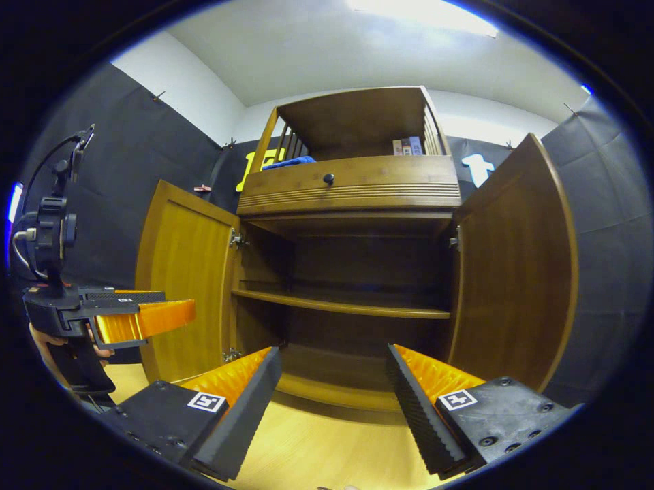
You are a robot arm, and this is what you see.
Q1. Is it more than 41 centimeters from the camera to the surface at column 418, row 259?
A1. yes

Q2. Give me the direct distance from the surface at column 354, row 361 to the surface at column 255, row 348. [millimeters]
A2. The segment joining the surface at column 354, row 361 and the surface at column 255, row 348 has a length of 352 millimeters.

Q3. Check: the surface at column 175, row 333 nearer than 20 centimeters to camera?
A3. no

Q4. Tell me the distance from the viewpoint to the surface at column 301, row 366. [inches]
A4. Relative to the camera, the surface at column 301, row 366 sits at a depth of 24.0 inches.

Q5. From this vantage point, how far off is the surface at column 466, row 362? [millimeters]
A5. The surface at column 466, row 362 has a depth from the camera of 236 millimeters.

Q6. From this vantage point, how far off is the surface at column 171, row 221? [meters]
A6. From the viewpoint of this photo, the surface at column 171, row 221 is 0.351 meters away.

